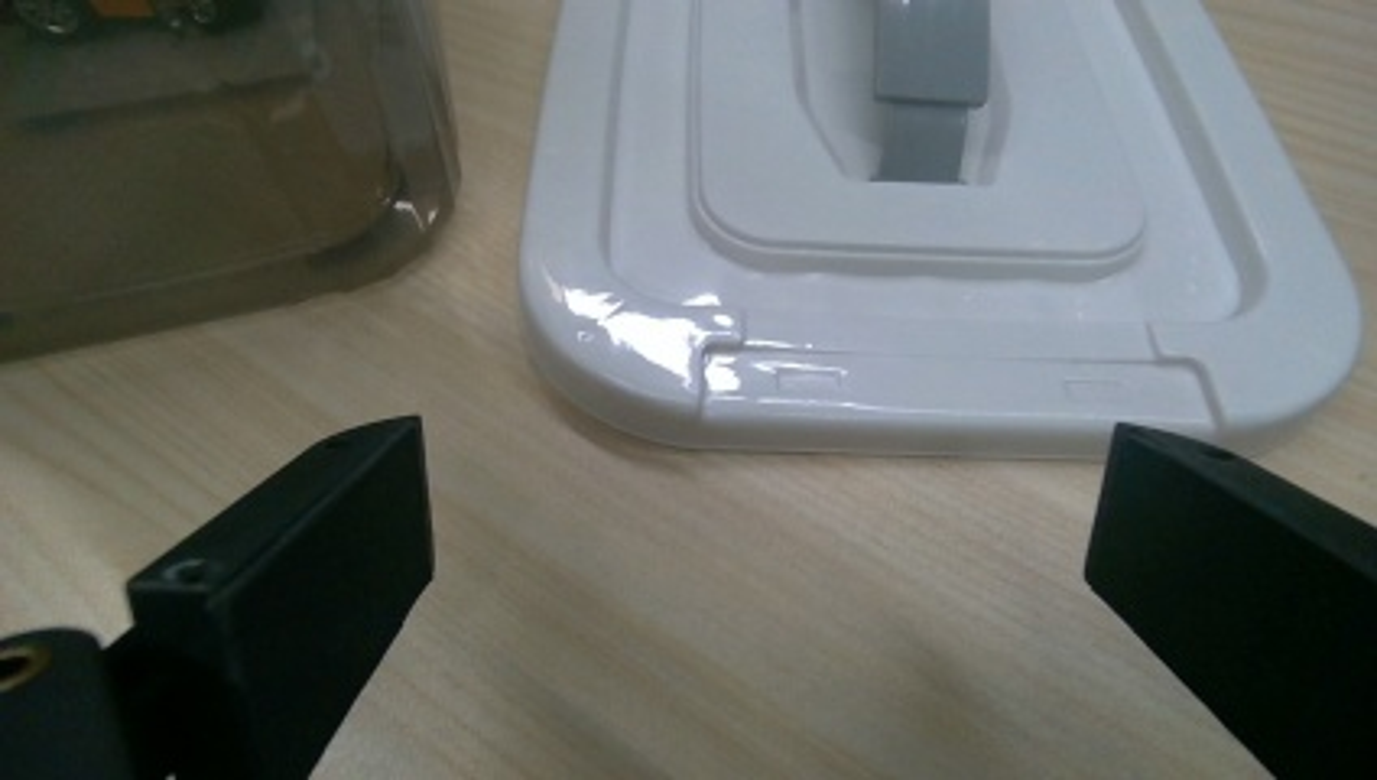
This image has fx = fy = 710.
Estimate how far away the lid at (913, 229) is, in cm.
14.8
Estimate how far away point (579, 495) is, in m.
0.128
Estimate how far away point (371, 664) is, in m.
0.074
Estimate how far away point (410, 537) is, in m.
0.081
